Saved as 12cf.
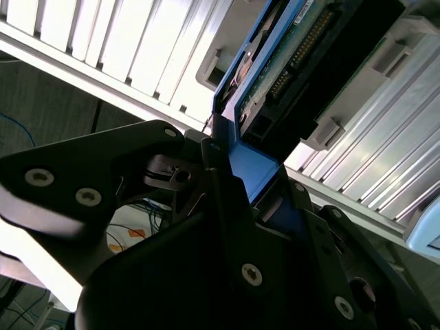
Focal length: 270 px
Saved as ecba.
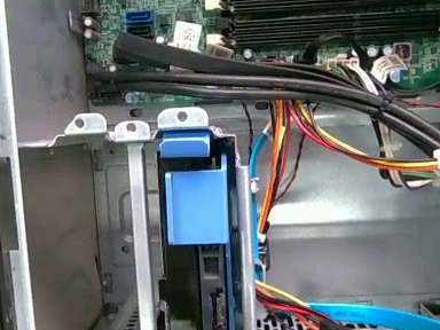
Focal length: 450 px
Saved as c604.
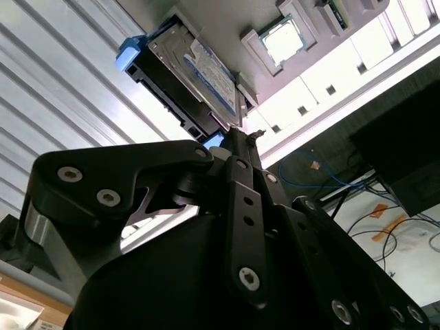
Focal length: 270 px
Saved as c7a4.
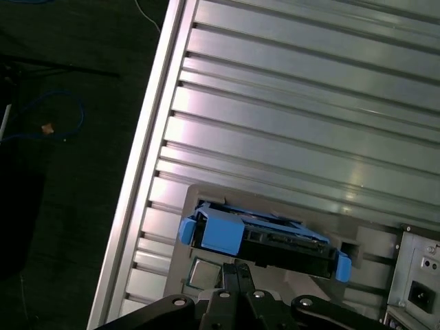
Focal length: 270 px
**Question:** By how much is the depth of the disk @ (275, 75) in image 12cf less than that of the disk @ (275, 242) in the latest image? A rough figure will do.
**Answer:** 71 mm

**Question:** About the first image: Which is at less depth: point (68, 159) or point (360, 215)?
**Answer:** point (68, 159)

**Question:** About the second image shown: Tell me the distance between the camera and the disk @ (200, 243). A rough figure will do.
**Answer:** about 159 mm

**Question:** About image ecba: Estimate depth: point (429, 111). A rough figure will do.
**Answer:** about 292 mm

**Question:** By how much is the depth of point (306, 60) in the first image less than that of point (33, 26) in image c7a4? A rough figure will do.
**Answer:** 1101 mm

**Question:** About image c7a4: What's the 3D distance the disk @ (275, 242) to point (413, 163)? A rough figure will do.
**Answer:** about 264 mm

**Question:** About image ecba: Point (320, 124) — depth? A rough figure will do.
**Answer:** about 313 mm

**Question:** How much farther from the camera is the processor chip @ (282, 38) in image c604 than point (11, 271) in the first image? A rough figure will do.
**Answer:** 193 mm

